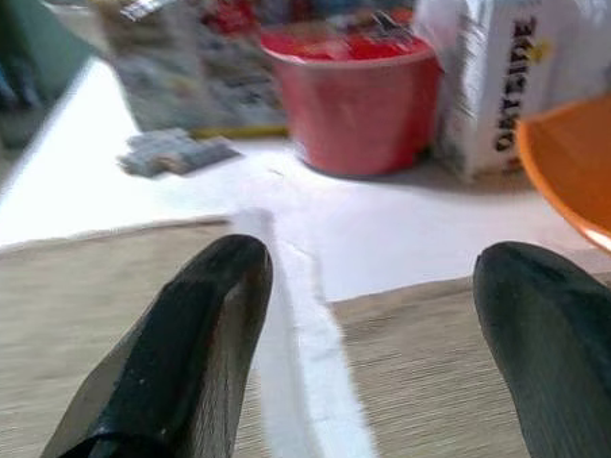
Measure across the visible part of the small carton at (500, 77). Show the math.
Physical size ≈ 5.2 cm
Edges: (456, 69), (547, 86)
Size in the image = √((547 - 456)² + (86 - 69)²) = 93 px
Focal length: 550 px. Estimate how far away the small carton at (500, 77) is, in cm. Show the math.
Depth = focal length × physical size / size in the image = 550 × 5.2 / 93 = 30.8 cm
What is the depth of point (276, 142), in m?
0.41
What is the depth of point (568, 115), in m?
0.28
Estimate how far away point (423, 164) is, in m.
0.36
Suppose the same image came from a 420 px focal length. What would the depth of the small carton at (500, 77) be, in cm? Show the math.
Depth = focal length × physical size / size in the image = 420 × 5.2 / 93 = 23.5 cm
